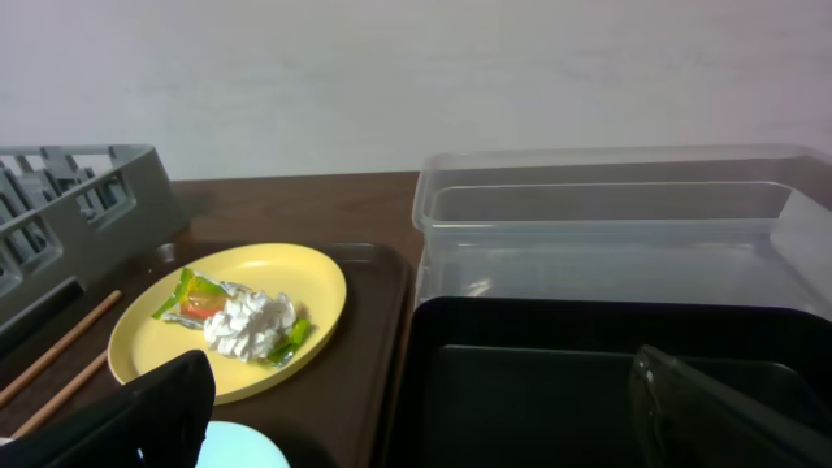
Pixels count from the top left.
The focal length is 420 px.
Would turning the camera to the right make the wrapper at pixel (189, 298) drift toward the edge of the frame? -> Yes.
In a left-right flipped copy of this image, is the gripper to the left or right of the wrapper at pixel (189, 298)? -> Left.
